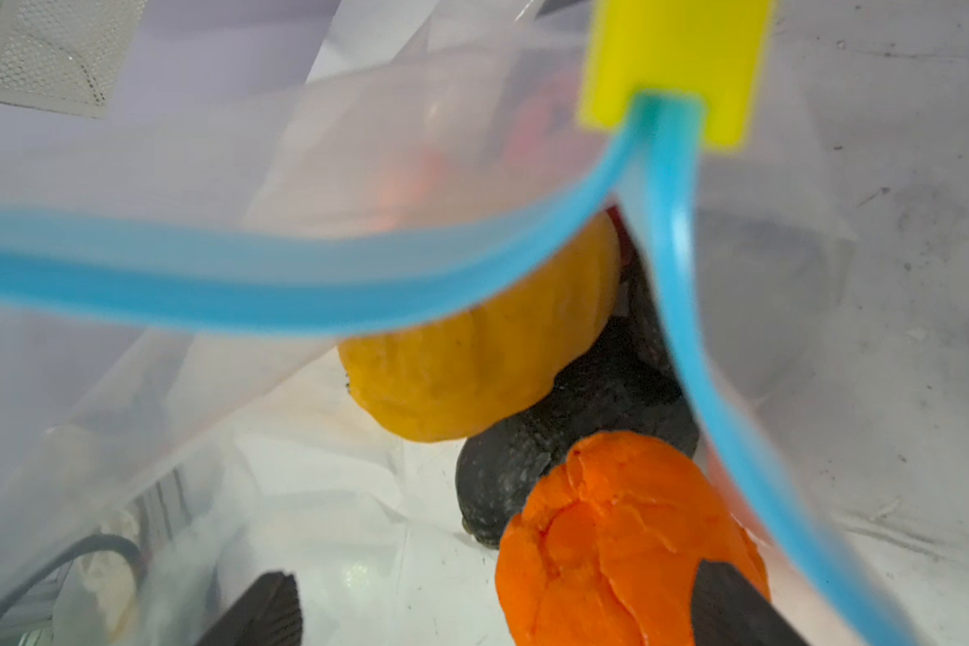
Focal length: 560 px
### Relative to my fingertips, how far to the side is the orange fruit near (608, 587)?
Right by 27 millimetres

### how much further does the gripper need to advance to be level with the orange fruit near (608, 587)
19 millimetres

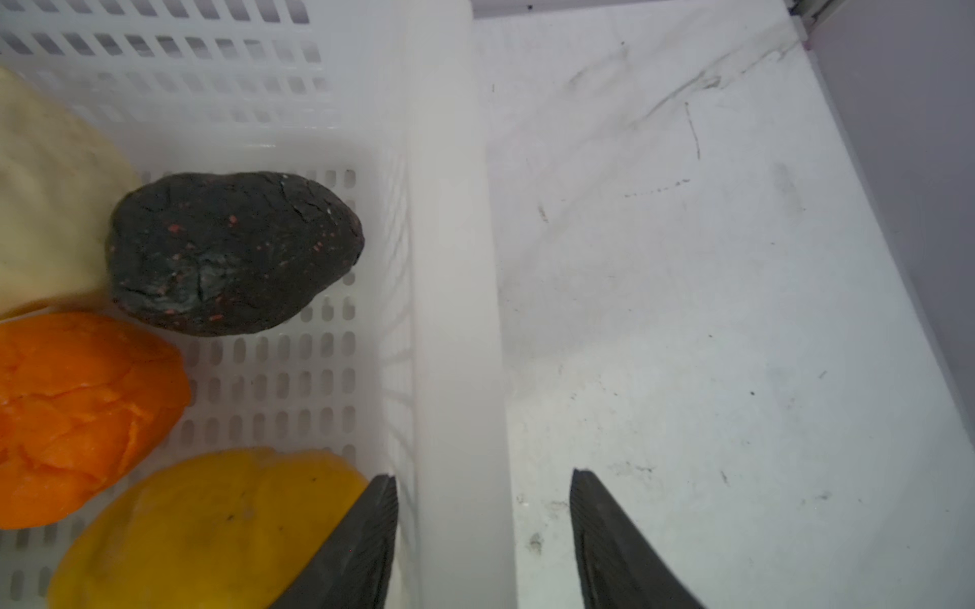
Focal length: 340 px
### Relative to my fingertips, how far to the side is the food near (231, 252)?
Left by 74 millimetres

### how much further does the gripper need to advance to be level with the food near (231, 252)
37 millimetres

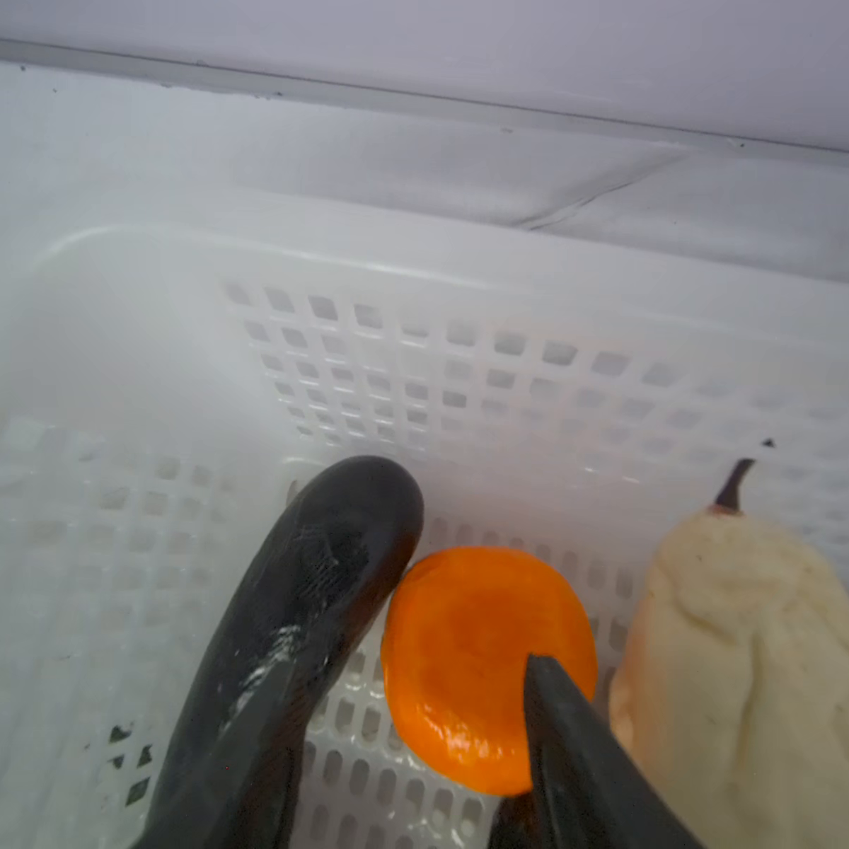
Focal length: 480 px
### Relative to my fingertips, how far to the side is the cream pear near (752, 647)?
Right by 74 millimetres

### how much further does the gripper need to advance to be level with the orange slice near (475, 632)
27 millimetres

